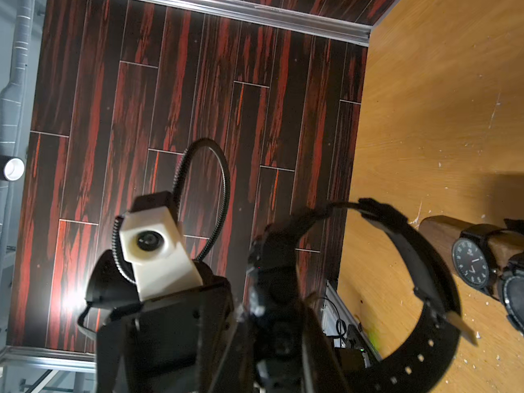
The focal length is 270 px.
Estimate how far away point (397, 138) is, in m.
0.56
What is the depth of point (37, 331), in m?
0.80
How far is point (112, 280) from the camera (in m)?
0.26
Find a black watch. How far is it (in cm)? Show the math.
Position in the image: (476, 266)
Opposite edges: (451, 254), (495, 260)
Size in pixels = √((495 − 451)² + (260 − 254)²) = 44 px
Physical size ≈ 3.6 cm
Distance = focal length × physical size / size in pixels = 270 × 3.6 / 44 = 22.1 cm
